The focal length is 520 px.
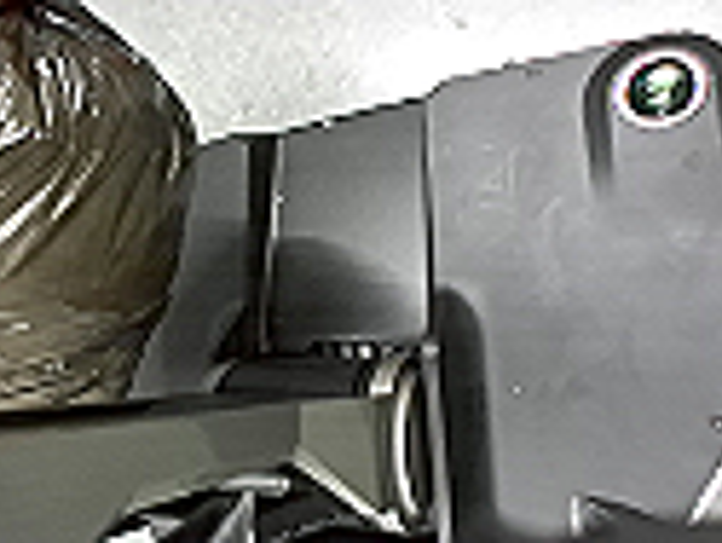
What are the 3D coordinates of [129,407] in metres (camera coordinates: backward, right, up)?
(-0.216, -0.098, -0.058)

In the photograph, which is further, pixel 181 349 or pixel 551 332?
pixel 181 349

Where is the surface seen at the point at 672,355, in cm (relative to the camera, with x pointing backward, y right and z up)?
(-35.8, 20.8, -5.6)

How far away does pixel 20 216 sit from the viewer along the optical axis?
24.1 centimetres

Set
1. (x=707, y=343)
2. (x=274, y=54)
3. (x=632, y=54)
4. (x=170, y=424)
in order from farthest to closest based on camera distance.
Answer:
(x=274, y=54) > (x=632, y=54) > (x=707, y=343) > (x=170, y=424)

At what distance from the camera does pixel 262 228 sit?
1.775 ft

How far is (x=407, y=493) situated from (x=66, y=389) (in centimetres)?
21.9

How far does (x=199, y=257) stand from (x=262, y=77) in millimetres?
430

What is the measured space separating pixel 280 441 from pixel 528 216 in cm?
25.3

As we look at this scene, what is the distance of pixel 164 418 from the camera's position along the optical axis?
0.669 ft

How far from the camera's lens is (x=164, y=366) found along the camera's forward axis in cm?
53.7

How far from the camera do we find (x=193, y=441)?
213mm

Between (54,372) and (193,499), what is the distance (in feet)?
0.330

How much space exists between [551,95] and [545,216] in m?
0.098

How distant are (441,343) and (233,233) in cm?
24.7

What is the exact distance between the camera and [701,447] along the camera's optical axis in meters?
0.343

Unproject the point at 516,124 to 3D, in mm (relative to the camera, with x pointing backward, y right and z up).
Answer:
(-422, 124, 118)

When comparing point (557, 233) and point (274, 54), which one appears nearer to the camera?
point (557, 233)

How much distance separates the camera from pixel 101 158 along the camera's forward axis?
0.267 m

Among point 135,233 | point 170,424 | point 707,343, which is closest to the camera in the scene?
point 170,424

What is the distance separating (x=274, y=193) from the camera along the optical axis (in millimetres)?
560

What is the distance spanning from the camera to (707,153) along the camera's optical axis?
0.366m

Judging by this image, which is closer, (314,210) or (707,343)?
(707,343)
